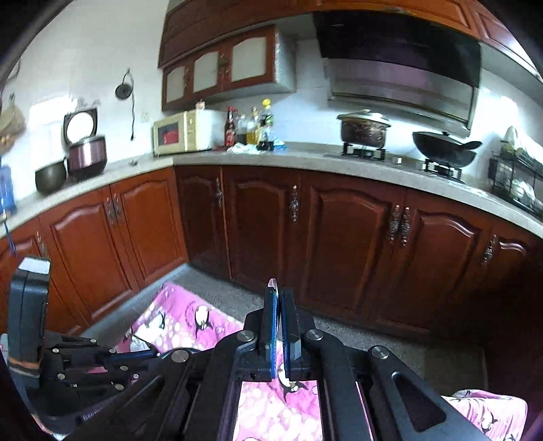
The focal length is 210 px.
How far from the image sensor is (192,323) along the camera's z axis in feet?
1.15

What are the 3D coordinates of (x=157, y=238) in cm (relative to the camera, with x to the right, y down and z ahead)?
(-70.0, -1.6, 112.2)

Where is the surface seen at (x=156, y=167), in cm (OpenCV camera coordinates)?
(-65.9, -41.5, 99.0)

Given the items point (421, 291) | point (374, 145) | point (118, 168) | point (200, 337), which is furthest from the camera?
point (118, 168)

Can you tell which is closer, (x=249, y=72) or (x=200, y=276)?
(x=249, y=72)

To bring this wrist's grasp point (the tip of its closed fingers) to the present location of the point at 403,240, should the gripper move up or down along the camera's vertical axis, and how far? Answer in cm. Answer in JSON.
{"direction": "up", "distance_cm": 3.9}

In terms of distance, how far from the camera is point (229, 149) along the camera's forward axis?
977 millimetres

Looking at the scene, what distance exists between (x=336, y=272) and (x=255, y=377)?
85.8cm

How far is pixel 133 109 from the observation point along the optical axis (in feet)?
3.60

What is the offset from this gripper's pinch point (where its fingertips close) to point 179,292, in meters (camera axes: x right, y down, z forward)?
(-0.204, 0.074, 0.282)

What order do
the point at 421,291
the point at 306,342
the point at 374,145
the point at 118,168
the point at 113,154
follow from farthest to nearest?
the point at 113,154, the point at 118,168, the point at 374,145, the point at 421,291, the point at 306,342

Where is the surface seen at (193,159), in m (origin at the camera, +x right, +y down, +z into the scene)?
(-0.427, -0.436, 0.995)

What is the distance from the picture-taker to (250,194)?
0.92 meters

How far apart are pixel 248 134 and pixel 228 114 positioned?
21.4 cm

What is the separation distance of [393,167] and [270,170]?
0.48 metres

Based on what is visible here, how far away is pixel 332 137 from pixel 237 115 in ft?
2.00

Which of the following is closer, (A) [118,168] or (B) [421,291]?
(B) [421,291]

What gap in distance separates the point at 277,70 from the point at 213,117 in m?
0.57

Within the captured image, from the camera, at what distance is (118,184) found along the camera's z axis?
0.81 meters

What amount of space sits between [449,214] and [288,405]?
751mm

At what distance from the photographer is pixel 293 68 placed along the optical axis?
39.17 inches

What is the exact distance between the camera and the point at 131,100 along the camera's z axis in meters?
1.04

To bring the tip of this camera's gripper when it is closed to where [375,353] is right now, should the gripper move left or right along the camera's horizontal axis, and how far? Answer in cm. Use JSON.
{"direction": "right", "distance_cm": 3.8}

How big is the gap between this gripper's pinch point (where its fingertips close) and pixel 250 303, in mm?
1101

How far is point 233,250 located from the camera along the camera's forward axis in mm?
1131

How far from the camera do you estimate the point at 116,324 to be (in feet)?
2.99

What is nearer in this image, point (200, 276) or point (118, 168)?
point (118, 168)
